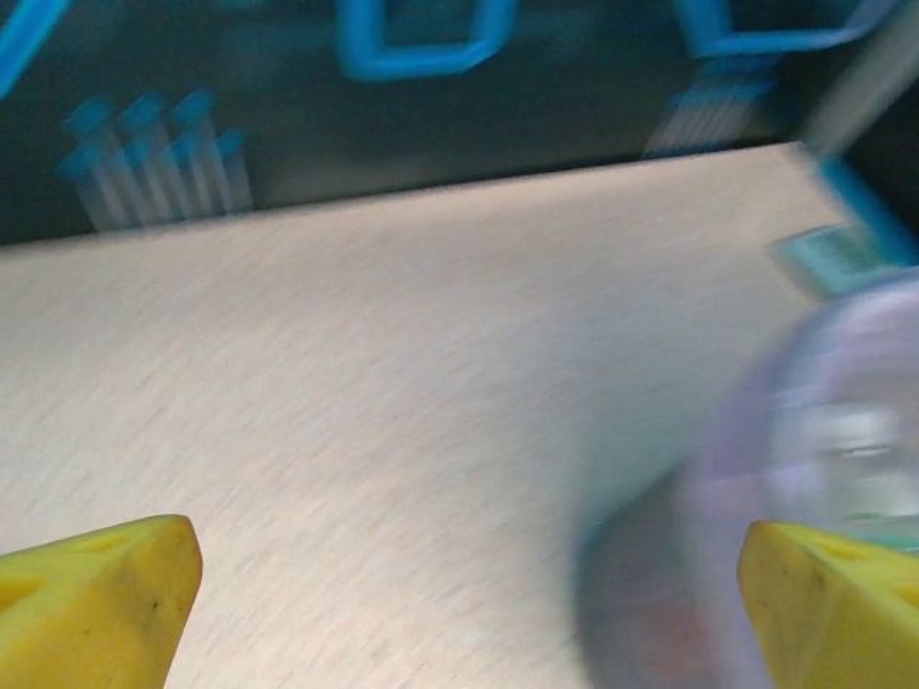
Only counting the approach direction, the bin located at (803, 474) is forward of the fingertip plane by 9.2 centimetres.
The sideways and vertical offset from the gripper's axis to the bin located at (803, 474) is 12.1 centimetres to the right and 6.0 centimetres down.
